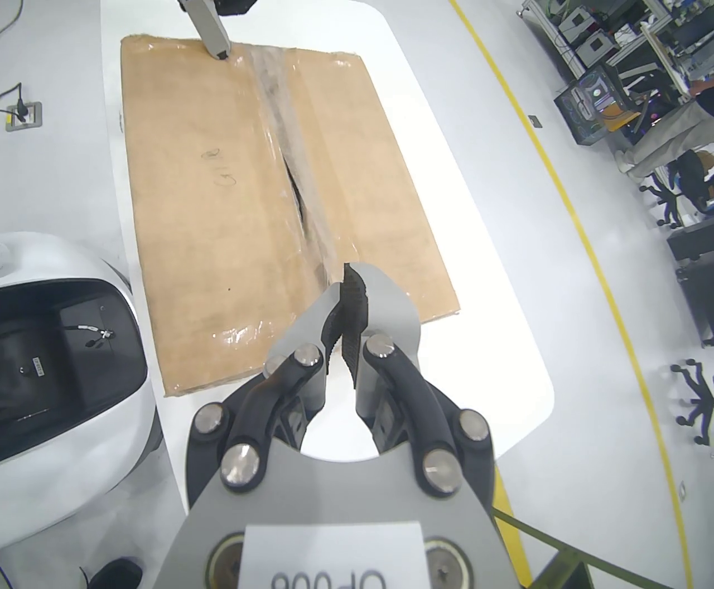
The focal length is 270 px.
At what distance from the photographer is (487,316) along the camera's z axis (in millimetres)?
472

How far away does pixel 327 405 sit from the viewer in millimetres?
345

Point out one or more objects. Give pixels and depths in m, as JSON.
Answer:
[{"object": "dark slit", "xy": [295, 192], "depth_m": 0.227}]

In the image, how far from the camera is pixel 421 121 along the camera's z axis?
21.67 inches

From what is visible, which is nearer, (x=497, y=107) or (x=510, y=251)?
(x=510, y=251)

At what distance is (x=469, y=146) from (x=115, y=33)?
1692 millimetres

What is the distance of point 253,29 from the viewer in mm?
474

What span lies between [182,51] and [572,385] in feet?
6.354

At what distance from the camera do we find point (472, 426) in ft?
0.220

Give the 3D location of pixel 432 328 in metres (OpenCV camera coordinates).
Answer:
(0.139, 0.072, 0.430)

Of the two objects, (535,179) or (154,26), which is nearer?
(154,26)

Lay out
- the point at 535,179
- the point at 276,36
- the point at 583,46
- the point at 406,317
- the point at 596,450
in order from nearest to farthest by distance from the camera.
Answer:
1. the point at 406,317
2. the point at 276,36
3. the point at 596,450
4. the point at 535,179
5. the point at 583,46

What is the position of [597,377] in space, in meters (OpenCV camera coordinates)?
(1.469, 0.545, 1.445)

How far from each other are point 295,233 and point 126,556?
3.386 feet

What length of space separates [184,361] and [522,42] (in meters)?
3.633

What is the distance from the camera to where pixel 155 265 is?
180mm

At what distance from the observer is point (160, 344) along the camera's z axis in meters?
0.169

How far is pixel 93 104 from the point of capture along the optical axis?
0.931 metres
